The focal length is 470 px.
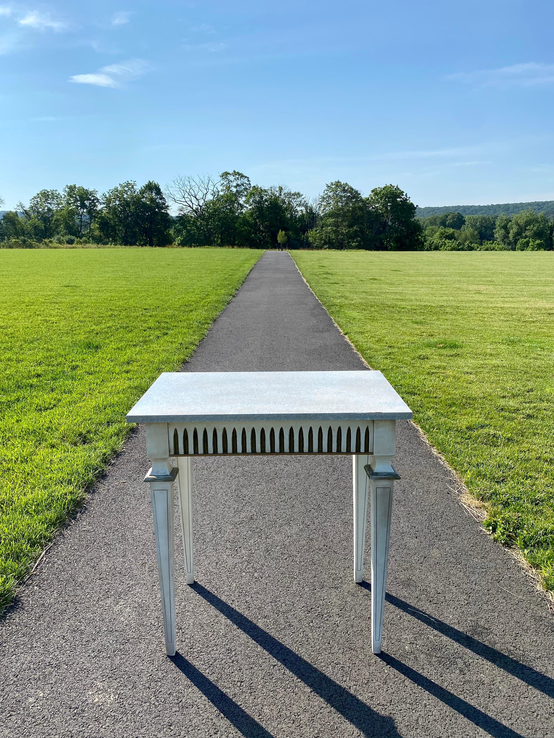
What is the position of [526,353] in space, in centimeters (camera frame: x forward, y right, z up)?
(855, 448, 28)

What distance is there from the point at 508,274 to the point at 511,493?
27.1m

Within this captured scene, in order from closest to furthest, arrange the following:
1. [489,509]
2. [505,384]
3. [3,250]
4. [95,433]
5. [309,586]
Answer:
[309,586]
[489,509]
[95,433]
[505,384]
[3,250]

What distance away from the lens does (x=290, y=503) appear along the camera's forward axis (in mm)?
3492

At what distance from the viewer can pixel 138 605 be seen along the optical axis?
2477mm

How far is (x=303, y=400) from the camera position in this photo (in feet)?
7.09

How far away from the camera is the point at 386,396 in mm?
2207

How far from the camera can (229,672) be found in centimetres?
208

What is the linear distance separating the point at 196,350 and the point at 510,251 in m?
77.4

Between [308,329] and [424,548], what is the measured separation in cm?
756

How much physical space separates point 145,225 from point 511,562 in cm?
8139

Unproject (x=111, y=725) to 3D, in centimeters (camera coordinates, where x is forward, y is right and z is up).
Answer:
(182, -63, -137)

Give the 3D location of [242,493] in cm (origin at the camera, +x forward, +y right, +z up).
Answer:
(365, -27, -96)

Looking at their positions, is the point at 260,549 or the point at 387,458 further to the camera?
the point at 260,549

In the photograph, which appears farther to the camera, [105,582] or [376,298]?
[376,298]

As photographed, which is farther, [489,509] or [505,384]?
[505,384]

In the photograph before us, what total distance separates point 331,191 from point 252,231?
15273 mm

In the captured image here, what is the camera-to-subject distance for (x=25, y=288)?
17188 mm

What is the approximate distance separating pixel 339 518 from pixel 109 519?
158 centimetres

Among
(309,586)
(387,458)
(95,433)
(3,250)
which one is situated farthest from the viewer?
(3,250)

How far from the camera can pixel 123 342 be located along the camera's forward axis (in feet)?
28.7

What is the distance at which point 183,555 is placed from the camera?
3.03 m

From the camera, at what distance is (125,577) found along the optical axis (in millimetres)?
2672
